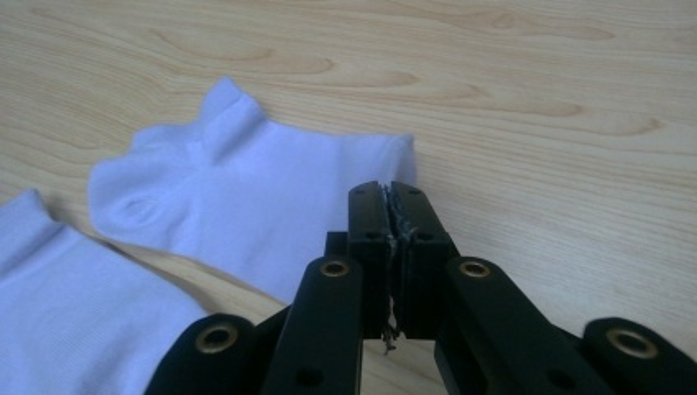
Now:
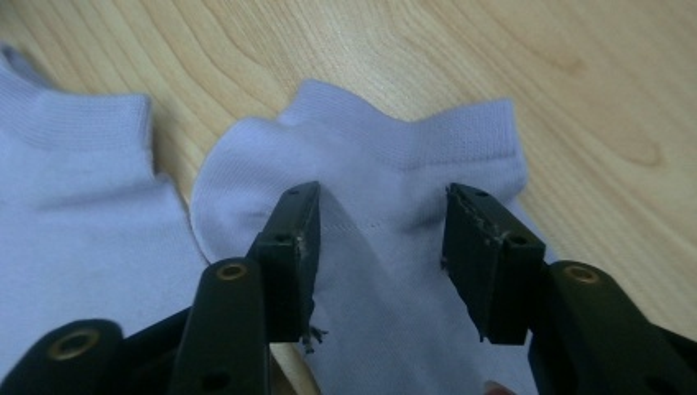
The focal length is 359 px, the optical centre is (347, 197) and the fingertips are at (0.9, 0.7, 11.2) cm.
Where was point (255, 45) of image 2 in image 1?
[92, 141]
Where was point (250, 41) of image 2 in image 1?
[89, 141]
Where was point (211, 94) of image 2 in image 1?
[78, 177]
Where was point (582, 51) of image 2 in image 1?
[270, 45]
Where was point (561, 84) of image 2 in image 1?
[266, 64]
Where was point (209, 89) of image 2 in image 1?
[75, 175]
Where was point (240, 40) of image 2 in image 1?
[83, 144]
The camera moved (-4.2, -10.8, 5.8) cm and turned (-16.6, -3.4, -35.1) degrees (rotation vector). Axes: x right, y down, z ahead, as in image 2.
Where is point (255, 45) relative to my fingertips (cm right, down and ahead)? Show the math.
In image 1: (92, 141)
Lens distortion: small
Corrected for the turn = (92, 141) rotated by (16.6, 3.4, 35.1) degrees = (205, -117)
Disparity in y = -117 - 45 = -162 px
Pixels from centre = -117 - 197 = -314 px
Depth = (focal length × move down - pixels from centre × move ahead) / disparity = (359 × (-10.8) - (-314) × 5.8) / (-162) = (-3877.2 - (-1821.2)) / (-162) = -2056 / (-162) = 12.7 cm
Right of the camera = (x - centre x) × depth / focal length = (255 - 347) × 12.7 / 359 = -3.3 cm
Down from the camera = (y - centre y) × depth / focal length = (45 - 197) × 12.7 / 359 = -5.4 cm
From the fingertips = (right, down, depth) - fingertips = (-3.3, -5.4, 12.7) - (0.9, 0.7, 11.2) = (-4.2, -6.1, 1.5) cm
Between the fingers? no
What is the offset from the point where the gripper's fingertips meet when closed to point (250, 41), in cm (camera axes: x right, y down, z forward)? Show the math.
In image 1: (89, 141)
Lens distortion: small
Corrected for the turn = (89, 141) rotated by (16.6, 3.4, 35.1) degrees = (202, -119)
Disparity in y = -119 - 41 = -160 px
Pixels from centre = -119 - 197 = -316 px
Depth = (focal length × move down - pixels from centre × move ahead) / disparity = (359 × (-10.8) - (-316) × 5.8) / (-160) = (-3877.2 - (-1832.8)) / (-160) = -2044.4 / (-160) = 12.8 cm
Right of the camera = (x - centre x) × depth / focal length = (250 - 347) × 12.8 / 359 = -3.5 cm
Down from the camera = (y - centre y) × depth / focal length = (41 - 197) × 12.8 / 359 = -5.6 cm
From the fingertips = (right, down, depth) - fingertips = (-3.5, -5.6, 12.8) - (0.9, 0.7, 11.2) = (-4.4, -6.3, 1.6) cm
Between the fingers? no
